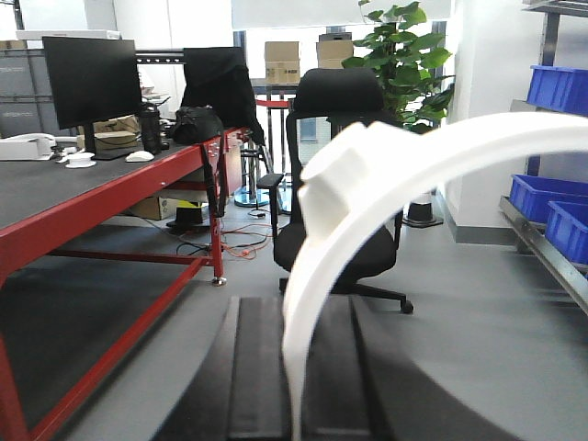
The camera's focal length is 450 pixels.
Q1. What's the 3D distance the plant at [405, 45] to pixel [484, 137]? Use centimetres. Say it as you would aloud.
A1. Three hundred thirteen centimetres.

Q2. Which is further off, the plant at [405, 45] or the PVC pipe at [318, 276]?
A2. The plant.

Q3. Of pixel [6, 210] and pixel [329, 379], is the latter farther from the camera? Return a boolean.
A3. False

